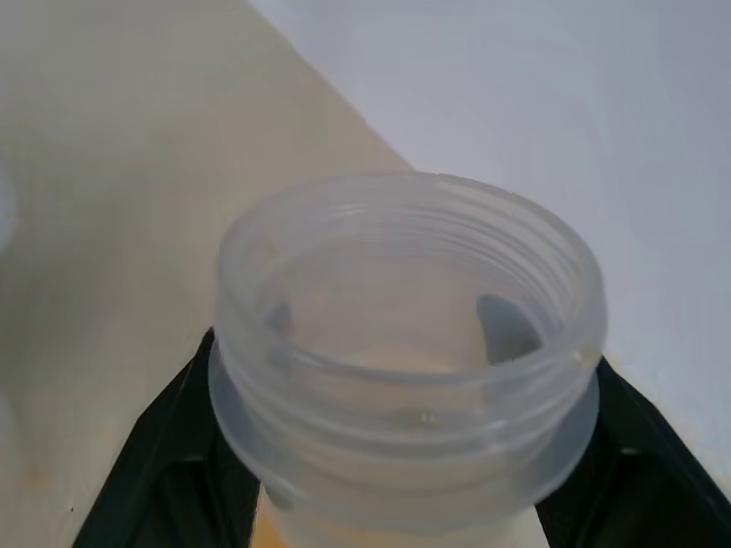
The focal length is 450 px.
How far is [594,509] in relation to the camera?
0.064m

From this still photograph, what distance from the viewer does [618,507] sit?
0.063m

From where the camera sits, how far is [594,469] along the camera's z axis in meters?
0.064

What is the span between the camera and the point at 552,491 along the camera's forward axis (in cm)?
6.5

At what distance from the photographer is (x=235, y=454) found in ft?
0.202

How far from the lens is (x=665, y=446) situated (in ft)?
0.199

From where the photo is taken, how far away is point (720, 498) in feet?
0.184

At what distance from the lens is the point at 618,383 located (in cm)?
7.0
